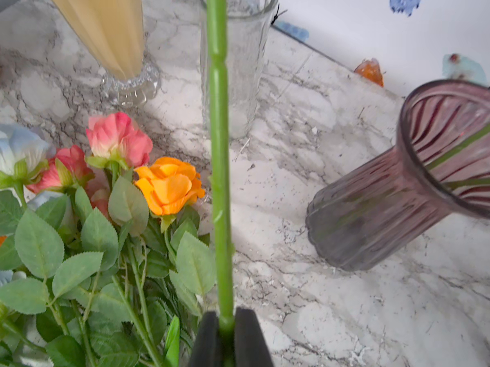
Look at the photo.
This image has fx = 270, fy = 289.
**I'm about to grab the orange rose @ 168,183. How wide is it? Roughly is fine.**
6 cm

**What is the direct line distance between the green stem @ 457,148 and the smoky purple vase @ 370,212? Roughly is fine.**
8 cm

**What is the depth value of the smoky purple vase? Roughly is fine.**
25 cm

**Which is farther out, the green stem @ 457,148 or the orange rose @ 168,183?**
The orange rose

